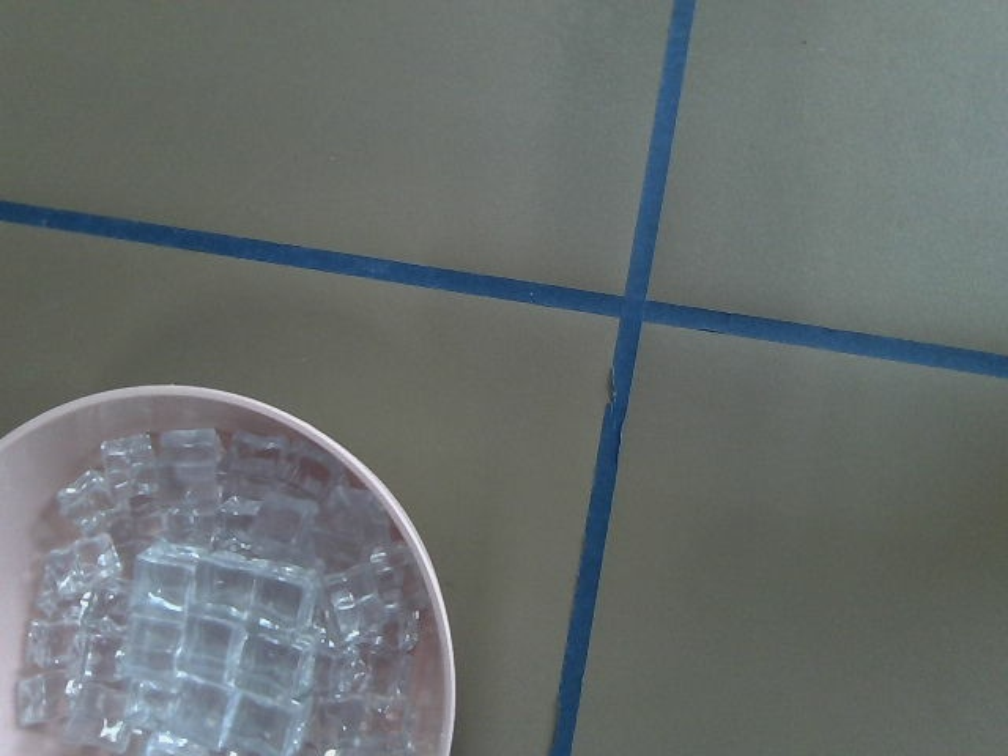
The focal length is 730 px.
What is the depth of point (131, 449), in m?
0.293
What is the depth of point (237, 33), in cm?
35.6
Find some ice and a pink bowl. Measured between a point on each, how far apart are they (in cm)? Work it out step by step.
Ice: at (43, 692), depth ≈ 29.6 cm
Pink bowl: at (48, 452), depth ≈ 27.2 cm
Difference in the image plane ≈ 10.2 cm
Depth difference = 29.6 − 27.2 = 2.4 cm
Total distance = √(difference in the image plane² + depth difference²) = √(10.2² + 2.4²) = 10.5 cm
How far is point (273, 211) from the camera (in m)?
0.351
